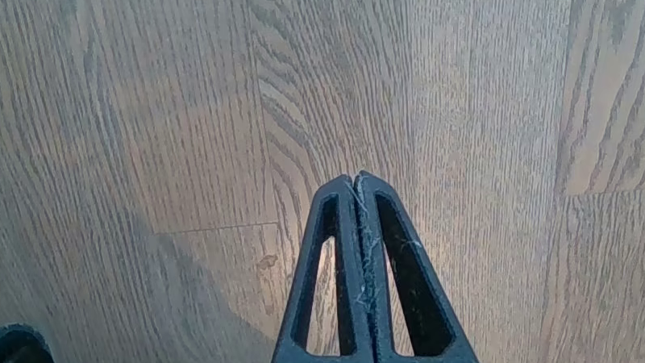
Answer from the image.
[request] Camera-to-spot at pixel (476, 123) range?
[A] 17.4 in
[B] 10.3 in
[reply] [A]
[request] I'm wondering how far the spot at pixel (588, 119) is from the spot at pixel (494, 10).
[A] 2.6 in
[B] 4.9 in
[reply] [B]
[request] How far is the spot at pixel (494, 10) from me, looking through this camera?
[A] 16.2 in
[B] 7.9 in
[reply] [A]
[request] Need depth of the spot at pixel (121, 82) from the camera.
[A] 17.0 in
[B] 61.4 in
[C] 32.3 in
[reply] [A]
